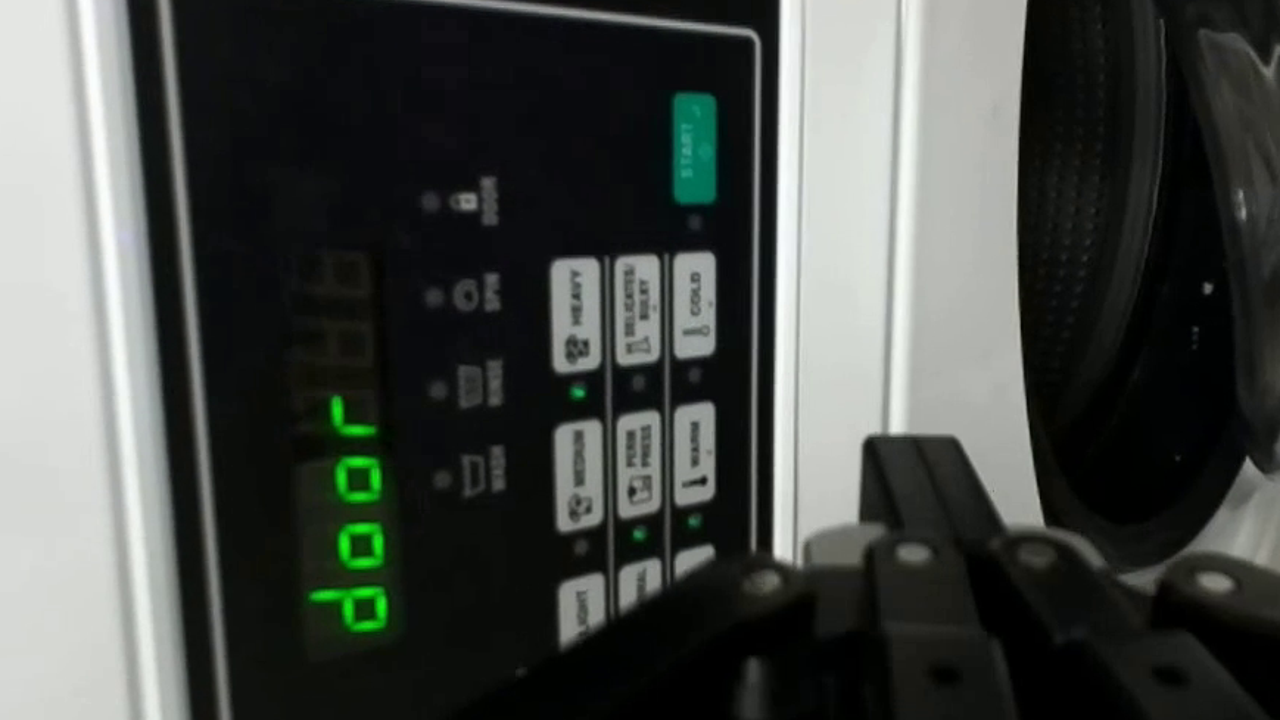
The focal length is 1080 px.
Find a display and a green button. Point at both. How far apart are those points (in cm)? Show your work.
Display: pixel (346, 536), depth: about 19.9 cm
Green button: pixel (694, 106), depth: about 23.2 cm
Offset in the image plane: about 10.9 cm
Depth offset = 23.2 - 19.9 = 3.3 cm
Straight-line distance = sqrt(offset in the image plane^2 + depth offset^2) = sqrt(10.9^2 + 3.3^2) = 11.4 cm
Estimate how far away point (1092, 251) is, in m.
0.712
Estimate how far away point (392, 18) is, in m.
0.189
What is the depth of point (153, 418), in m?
0.176
